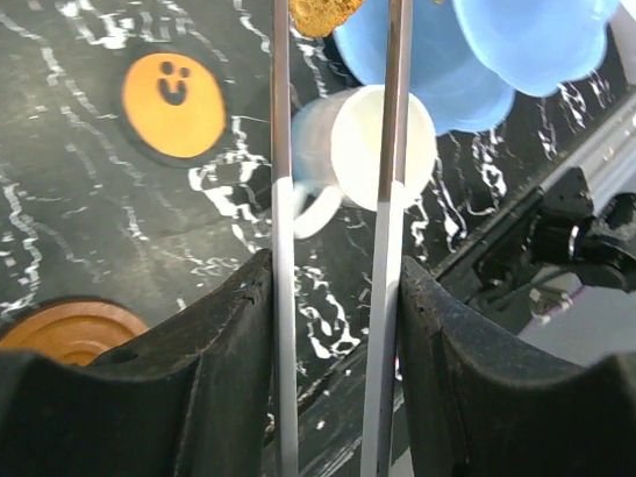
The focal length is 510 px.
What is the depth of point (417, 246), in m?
0.49
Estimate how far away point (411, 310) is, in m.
0.10
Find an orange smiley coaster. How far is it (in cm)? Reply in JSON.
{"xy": [172, 104], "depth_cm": 35.4}
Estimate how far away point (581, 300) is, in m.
0.64
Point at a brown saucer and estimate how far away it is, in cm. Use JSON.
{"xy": [73, 330], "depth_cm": 32.5}
